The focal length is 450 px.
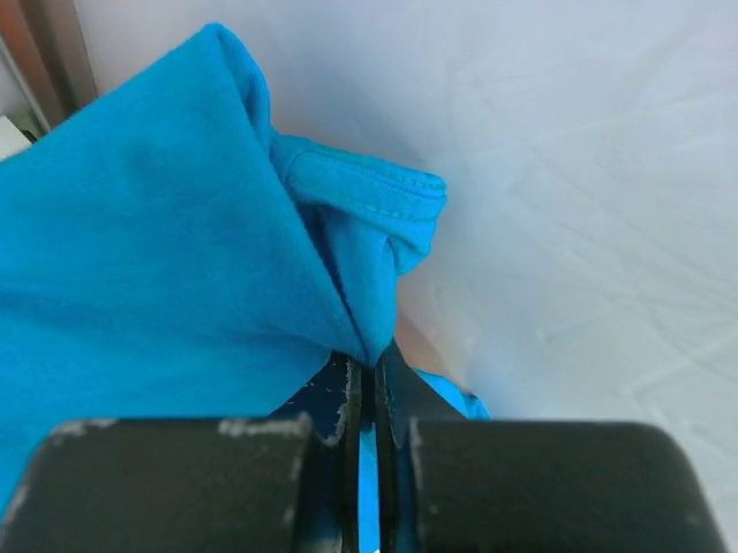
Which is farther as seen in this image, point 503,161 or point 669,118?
point 503,161

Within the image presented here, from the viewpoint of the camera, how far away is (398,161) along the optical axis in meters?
0.124

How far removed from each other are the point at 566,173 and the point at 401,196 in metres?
0.040

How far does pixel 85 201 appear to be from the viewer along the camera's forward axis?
149mm

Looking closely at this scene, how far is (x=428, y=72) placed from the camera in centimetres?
10.0

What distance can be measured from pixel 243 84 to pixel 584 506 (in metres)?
0.130

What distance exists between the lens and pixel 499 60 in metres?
0.089

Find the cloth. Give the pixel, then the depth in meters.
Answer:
(173, 265), 0.155 meters

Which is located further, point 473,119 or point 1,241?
point 1,241

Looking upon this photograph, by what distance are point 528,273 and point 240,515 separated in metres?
0.103

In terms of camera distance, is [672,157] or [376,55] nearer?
[672,157]

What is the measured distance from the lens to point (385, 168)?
0.118m

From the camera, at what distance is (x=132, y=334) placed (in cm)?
16.6

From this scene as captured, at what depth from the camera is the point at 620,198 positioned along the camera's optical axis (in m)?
0.091

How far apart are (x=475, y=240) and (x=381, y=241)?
2.6cm

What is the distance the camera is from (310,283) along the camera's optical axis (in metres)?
0.132

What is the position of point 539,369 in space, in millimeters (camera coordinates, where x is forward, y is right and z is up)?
(141, 52, -28)

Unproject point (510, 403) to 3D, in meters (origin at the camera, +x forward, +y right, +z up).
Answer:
(0.164, 0.050, -0.045)
